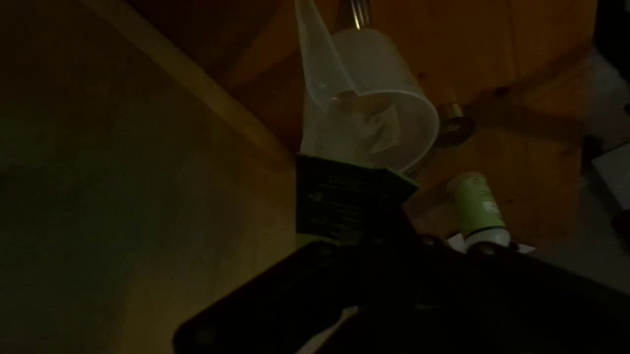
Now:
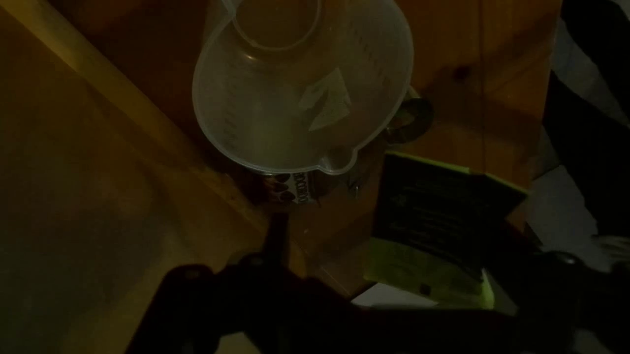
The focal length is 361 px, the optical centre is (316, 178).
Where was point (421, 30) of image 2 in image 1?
[462, 67]
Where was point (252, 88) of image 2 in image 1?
[332, 120]
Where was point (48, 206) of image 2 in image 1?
[225, 210]
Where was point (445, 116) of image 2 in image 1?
[488, 123]
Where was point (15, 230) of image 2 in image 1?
[215, 225]
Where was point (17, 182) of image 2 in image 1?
[212, 198]
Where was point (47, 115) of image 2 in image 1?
[218, 155]
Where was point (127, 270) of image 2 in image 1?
[261, 243]
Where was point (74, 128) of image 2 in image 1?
[229, 159]
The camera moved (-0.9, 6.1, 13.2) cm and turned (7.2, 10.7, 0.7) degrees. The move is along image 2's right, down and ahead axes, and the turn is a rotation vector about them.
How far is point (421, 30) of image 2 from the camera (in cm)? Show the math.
In image 1: (462, 67)
Lens distortion: small
With the camera's turn undone = (462, 67) rotated by (-7.2, -10.7, -0.7) degrees = (384, 118)
Shift in y = 118 - 30 = 88 px
Pixels from centre = 118 - 178 = -60 px
Depth = (focal length * move down - pixels from centre * move ahead) / shift = (361 * 6.1 - (-60) * 13.2) / 88 = (2202.1 - (-792)) / 88 = 2994.1 / 88 = 34.0 cm
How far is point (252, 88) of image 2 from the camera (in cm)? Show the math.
In image 1: (332, 120)
Lens distortion: small
With the camera's turn undone = (332, 120) rotated by (-7.2, -10.7, -0.7) degrees = (264, 166)
Shift in y = 166 - 88 = 78 px
Pixels from centre = 166 - 178 = -12 px
Depth = (focal length * move down - pixels from centre * move ahead) / shift = (361 * 6.1 - (-12) * 13.2) / 78 = (2202.1 - (-158.4)) / 78 = 2360.5 / 78 = 30.3 cm
